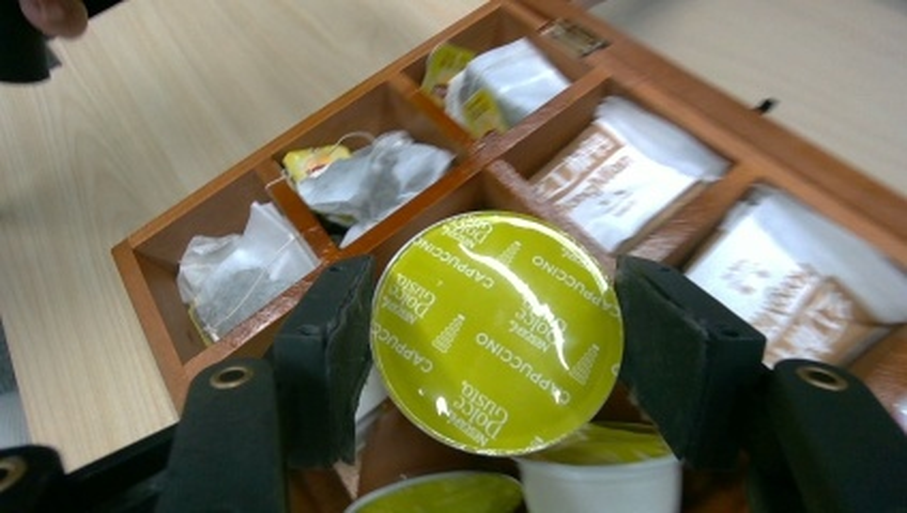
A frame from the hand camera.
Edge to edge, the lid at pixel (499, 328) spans 4.6 centimetres.
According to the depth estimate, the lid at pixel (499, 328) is 8.5 centimetres from the camera.
